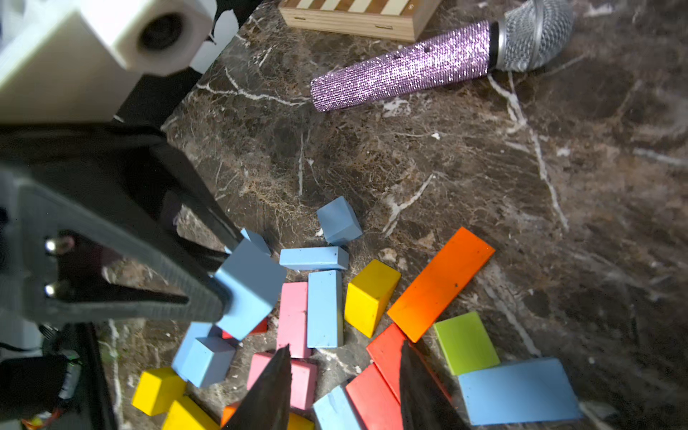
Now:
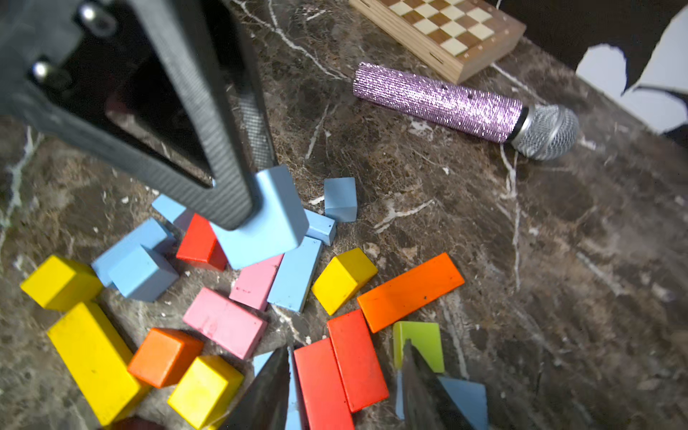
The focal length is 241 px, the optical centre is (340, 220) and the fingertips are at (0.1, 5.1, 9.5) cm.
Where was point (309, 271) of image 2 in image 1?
[334, 303]
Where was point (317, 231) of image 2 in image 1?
[326, 264]
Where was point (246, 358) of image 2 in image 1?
[308, 405]
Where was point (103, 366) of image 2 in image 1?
out of view
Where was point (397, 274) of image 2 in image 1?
[421, 269]
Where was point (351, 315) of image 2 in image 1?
[387, 332]
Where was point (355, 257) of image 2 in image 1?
[372, 272]
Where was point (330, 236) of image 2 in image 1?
[341, 262]
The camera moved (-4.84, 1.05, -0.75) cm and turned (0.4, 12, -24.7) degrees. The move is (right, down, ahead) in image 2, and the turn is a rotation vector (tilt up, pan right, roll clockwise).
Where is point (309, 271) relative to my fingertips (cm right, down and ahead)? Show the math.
Match in image 1: (334, 303)
Lens distortion: small
With the camera's turn undone = (334, 303) rotated by (-0.4, -12, 24.7) degrees = (247, 287)
Parallax in x = 247 - 309 = -62 px
Pixels from centre = 247 - 340 = -93 px
Depth = (focal length * move right - pixels from centre * move ahead) / parallax = (241 * (-4.84) - (-93) * (-0.75)) / (-62) = (-1166.44 - 69.75) / (-62) = -1236.19 / (-62) = 19.9 cm
Right of the camera ≈ -2.6 cm
Down from the camera ≈ 3.9 cm
Offset = (right, down, depth) - fingertips = (-2.6, 3.9, 19.9) - (0.1, 5.1, 9.5) = (-2.7, -1.2, 10.4) cm
If I closed now, would that point be between the fingertips? no
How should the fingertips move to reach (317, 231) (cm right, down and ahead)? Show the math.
Match in image 1: (326, 264)
Lens distortion: small
With the camera's turn undone = (326, 264) rotated by (-0.4, -12, 24.7) degrees = (257, 246)
Parallax in x = 257 - 317 = -60 px
Pixels from centre = 257 - 340 = -83 px
Depth = (focal length * move right - pixels from centre * move ahead) / parallax = (241 * (-4.84) - (-83) * (-0.75)) / (-60) = (-1166.44 - 62.25) / (-60) = -1228.69 / (-60) = 20.5 cm
Right of the camera = (x - centre x) * depth / focal length = (317 - 340) * 20.5 / 241 = -2.0 cm
Down from the camera = (y - centre y) * depth / focal length = (231 - 220) * 20.5 / 241 = 0.9 cm
Offset = (right, down, depth) - fingertips = (-2.0, 0.9, 20.5) - (0.1, 5.1, 9.5) = (-2.1, -4.2, 11.0) cm
If I closed now, would that point be between the fingertips? no
